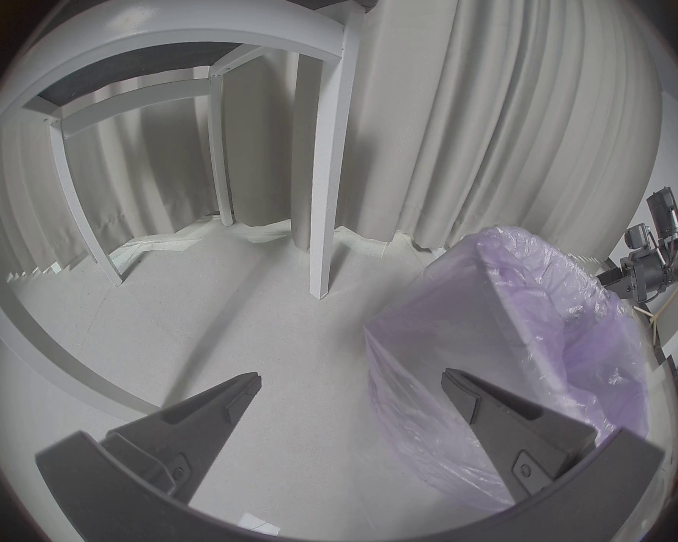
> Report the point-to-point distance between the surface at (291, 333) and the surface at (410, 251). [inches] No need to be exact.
15 inches.
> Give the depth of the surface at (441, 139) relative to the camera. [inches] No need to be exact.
14 inches.
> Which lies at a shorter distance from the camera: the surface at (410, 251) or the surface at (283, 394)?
The surface at (283, 394).
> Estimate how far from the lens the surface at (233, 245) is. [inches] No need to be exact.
18 inches.
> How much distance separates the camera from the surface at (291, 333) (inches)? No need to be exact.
12 inches.
